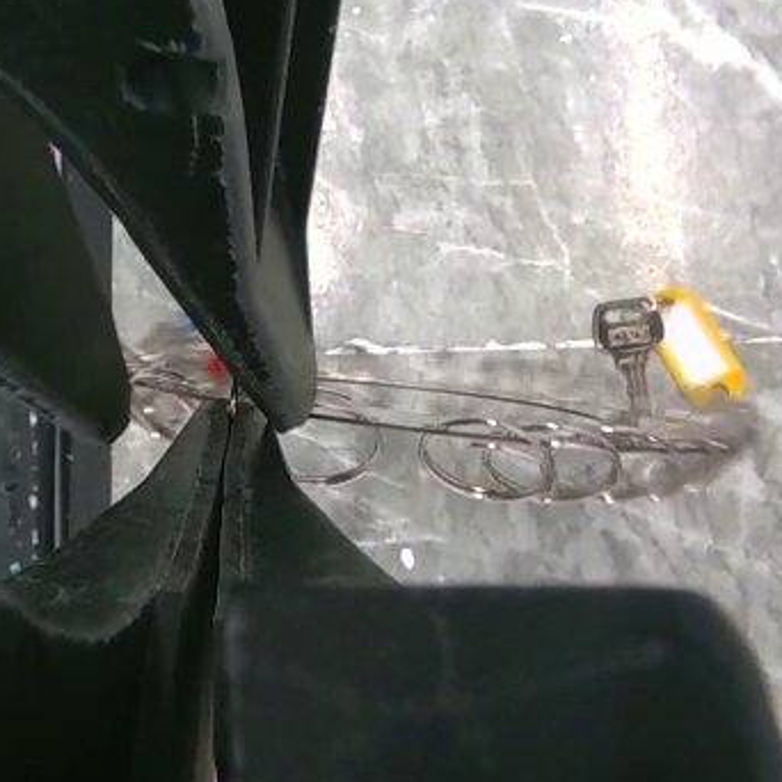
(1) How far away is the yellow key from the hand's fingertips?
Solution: Approximately 10.0 inches
